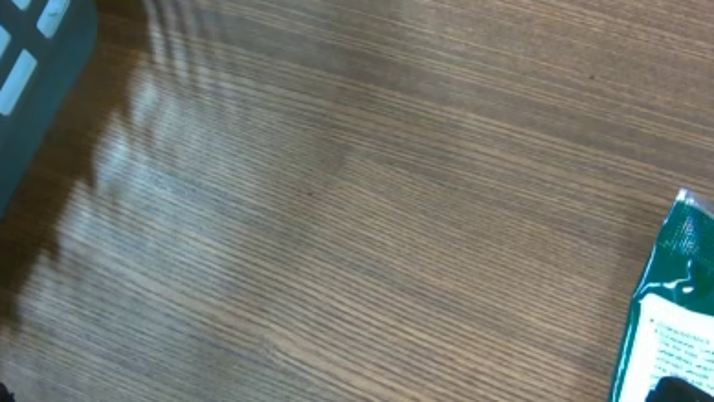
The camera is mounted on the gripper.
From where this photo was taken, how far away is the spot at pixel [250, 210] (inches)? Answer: 11
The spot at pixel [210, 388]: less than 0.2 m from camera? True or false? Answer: false
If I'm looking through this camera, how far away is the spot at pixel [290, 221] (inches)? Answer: 11
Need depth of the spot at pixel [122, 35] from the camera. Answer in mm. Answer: 294
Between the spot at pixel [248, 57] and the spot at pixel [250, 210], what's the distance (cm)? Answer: 8
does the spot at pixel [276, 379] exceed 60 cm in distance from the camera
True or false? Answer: false
